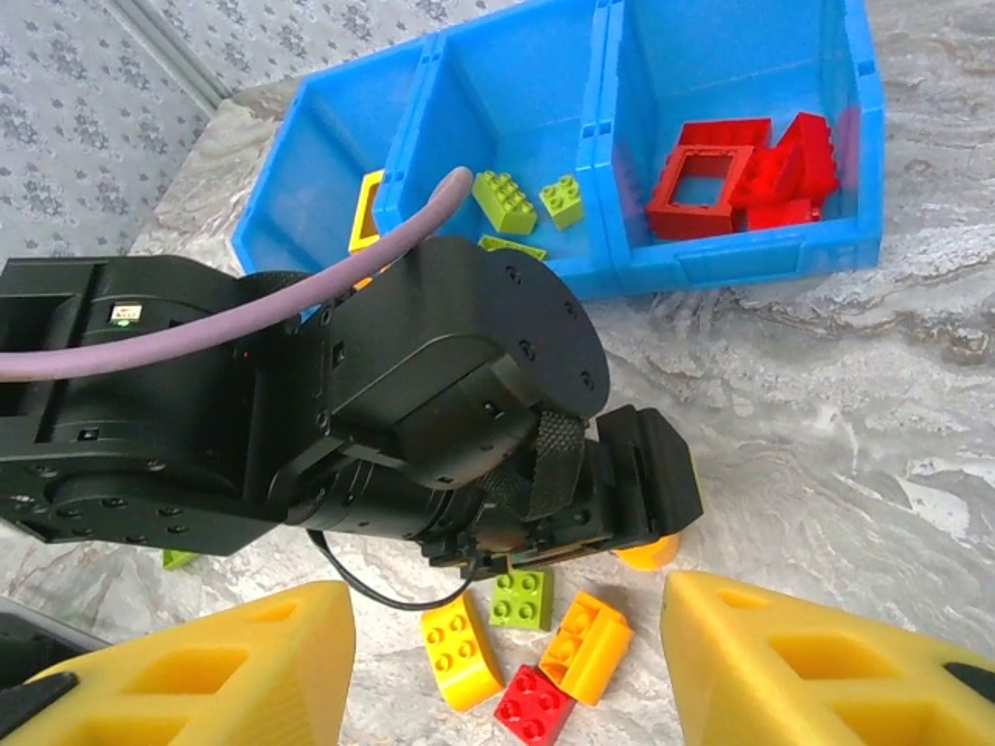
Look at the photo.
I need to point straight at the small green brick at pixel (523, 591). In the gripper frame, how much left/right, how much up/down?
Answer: right: 13mm, down: 194mm
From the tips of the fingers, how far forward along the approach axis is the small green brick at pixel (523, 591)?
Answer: 196mm
